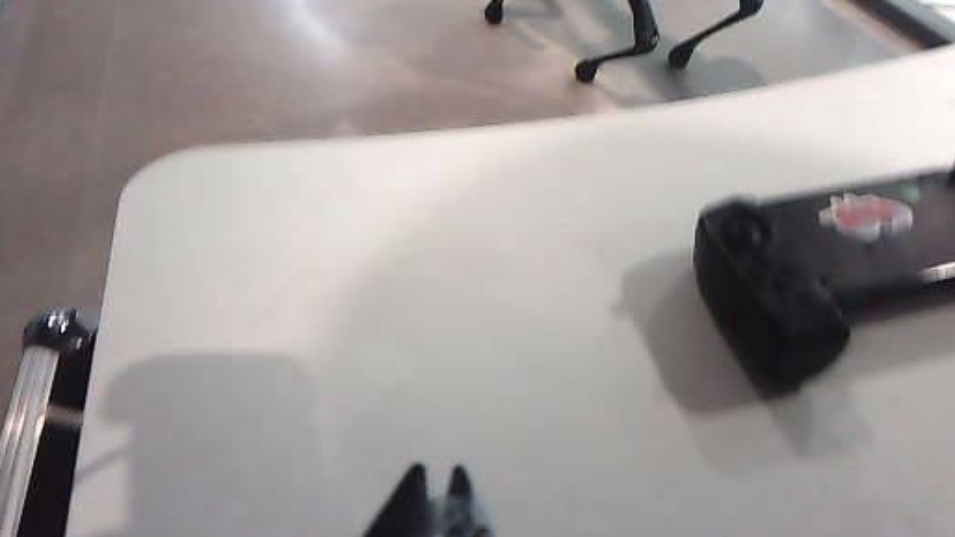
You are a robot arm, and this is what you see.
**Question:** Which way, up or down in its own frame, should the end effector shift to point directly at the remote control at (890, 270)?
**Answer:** down

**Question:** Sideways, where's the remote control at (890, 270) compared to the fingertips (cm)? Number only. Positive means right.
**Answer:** 20.0

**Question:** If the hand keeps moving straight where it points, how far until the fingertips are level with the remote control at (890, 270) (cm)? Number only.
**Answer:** 29.1

